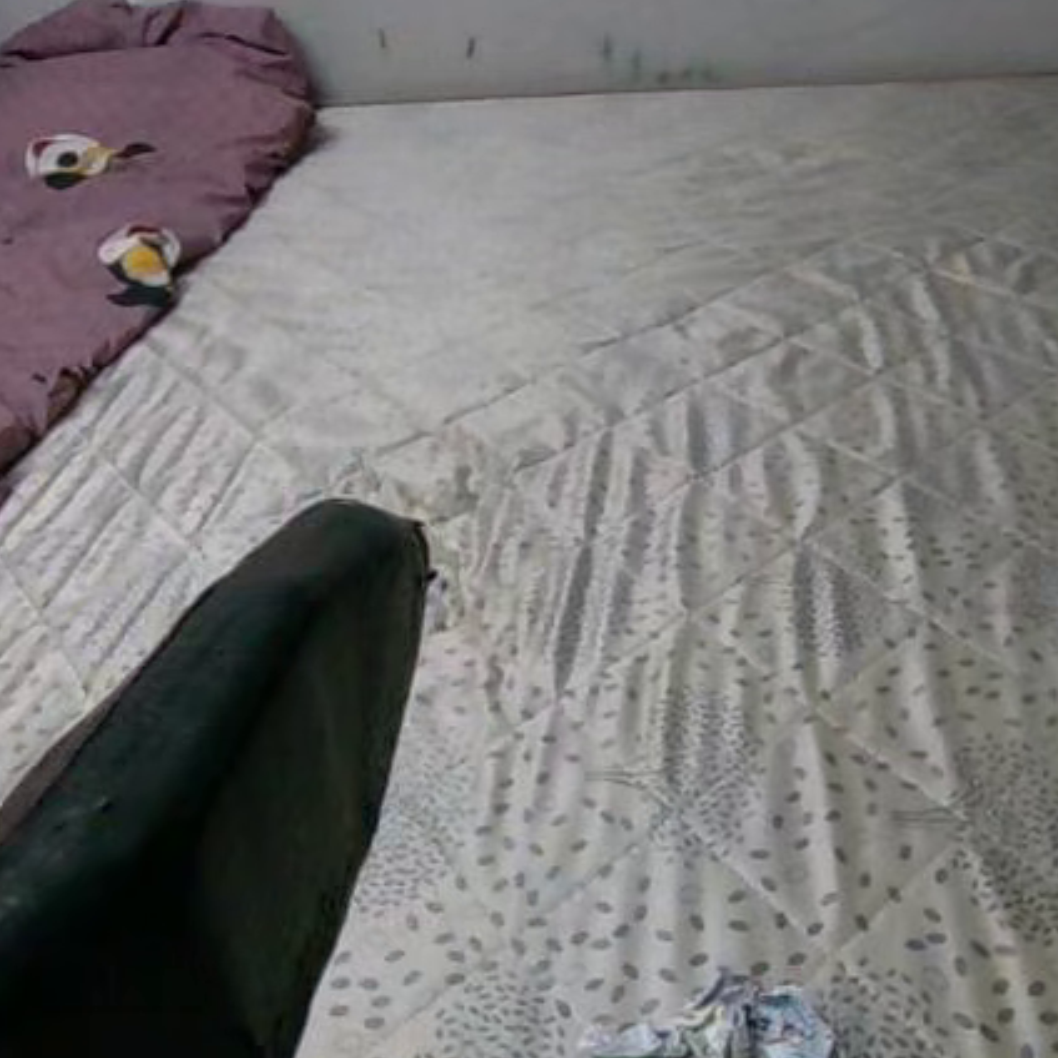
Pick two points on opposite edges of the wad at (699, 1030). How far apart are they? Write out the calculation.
Actual size ≈ 9.8 cm
Endpoints: (590, 1030), (832, 1030)
Size in the image = 832 - 590 = 242 px
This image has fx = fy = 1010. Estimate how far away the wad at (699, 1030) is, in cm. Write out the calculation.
Depth = focal length · actual size / size in the image = 1010 · 9.8 / 242 = 40.9 cm
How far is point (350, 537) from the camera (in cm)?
8.6
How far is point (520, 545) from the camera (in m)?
0.672
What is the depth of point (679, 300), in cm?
91.5
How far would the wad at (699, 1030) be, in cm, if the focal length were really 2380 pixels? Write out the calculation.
Depth = focal length · actual size / size in the image = 2380 · 9.8 / 242 = 96.4 cm
